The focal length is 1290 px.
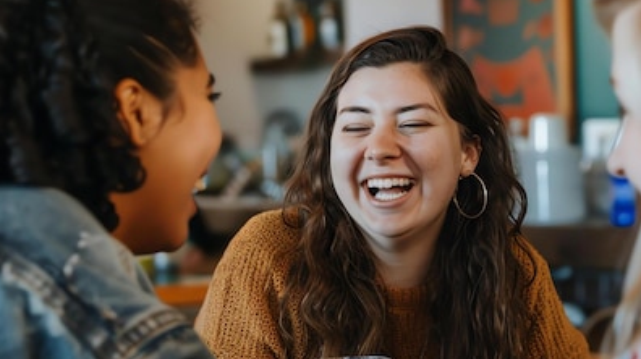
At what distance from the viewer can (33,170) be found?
1.20m

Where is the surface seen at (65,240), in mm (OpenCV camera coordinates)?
(-225, 54, 1154)

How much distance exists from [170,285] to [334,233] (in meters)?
2.11

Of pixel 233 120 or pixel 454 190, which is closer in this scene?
pixel 454 190

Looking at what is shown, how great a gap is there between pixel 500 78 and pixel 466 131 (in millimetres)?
2721

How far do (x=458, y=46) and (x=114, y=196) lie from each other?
382 cm

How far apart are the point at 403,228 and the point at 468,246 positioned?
16 centimetres

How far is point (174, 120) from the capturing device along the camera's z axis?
4.59 feet

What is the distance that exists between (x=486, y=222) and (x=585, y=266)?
203cm

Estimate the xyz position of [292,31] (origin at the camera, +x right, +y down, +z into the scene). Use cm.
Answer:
(-15, -77, 673)

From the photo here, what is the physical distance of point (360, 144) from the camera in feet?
7.09

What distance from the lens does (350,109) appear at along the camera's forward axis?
2.19 m

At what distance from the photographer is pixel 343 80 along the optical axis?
7.34 ft

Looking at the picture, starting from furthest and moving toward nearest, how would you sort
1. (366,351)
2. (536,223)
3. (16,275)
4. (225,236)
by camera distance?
(225,236) > (536,223) > (366,351) > (16,275)

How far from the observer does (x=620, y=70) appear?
118 centimetres

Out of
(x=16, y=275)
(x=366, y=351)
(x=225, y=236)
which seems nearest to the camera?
(x=16, y=275)

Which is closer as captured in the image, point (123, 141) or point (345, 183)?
point (123, 141)

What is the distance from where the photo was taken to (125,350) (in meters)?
1.12

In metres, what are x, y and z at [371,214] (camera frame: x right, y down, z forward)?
(0.08, 0.06, 2.15)

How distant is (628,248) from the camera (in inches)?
153

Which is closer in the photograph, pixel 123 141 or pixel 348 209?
pixel 123 141

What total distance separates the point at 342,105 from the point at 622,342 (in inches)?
44.6

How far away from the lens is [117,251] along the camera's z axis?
3.90 feet
